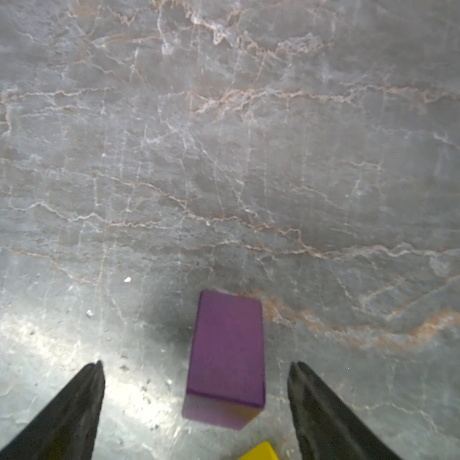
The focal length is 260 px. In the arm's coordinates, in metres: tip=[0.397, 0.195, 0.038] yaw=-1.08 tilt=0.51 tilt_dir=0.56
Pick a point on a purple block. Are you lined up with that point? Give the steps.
Purple block: at (225, 388)
Going straight down, the gripper lands at: (197, 373)
Gap right in the image: about 0.010 m
Gap up in the image: about -0.004 m
Image right, in the arm's axes = (cos(yaw), sin(yaw)) = (cos(-1.08), sin(-1.08)) = (0.471, -0.882)
Image up, in the arm's axes = (-sin(yaw), cos(yaw)) = (0.882, 0.471)
Move = gap right * image right + gap up * image up = 0.010 * (0.471, -0.882) + (-0.004) * (0.882, 0.471) = (0.001, -0.011) m
New position = tip + move = (0.397, 0.195) + (0.001, -0.011) = (0.398, 0.184) m
Length of the move = sqrt(0.001^2 + (-0.011)^2) = 0.011 m
Lined up (within 0.02 m)? 0.011 < 0.02, so yes
